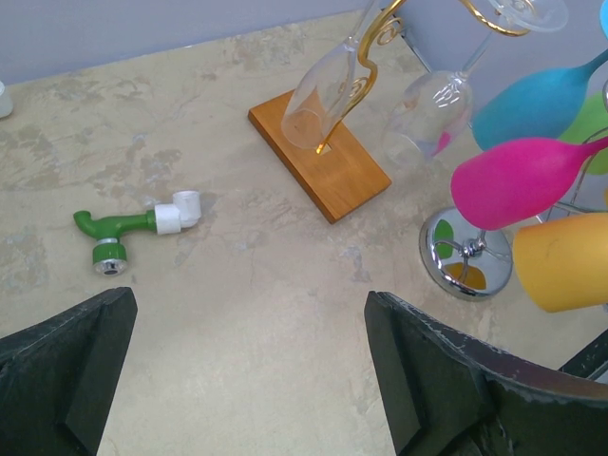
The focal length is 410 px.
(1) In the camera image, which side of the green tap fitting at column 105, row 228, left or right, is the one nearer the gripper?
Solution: right
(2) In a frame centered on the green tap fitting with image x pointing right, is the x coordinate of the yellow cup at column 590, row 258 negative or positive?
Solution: positive
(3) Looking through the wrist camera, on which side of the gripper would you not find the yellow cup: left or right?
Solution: left
